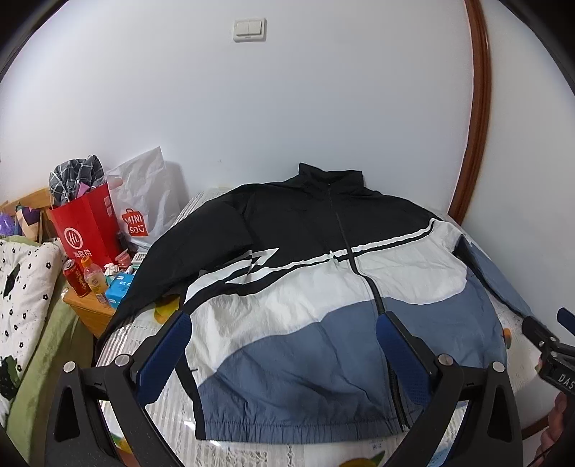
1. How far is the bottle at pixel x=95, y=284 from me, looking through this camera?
The camera is 0.404m from the bottle at pixel x=95, y=284.
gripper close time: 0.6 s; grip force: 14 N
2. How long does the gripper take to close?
The gripper takes 0.6 s to close.
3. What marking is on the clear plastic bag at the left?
It has a red printed logo on it.
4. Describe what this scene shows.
A jacket with black, white and blue-grey sections is spread out on a patterned surface that looks like a bed. To the left are bags, bottles and other small items on a wooden stand, and part of a robot gripper shows at the bottom and right edges.
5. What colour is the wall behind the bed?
The wall is white or pale grey.
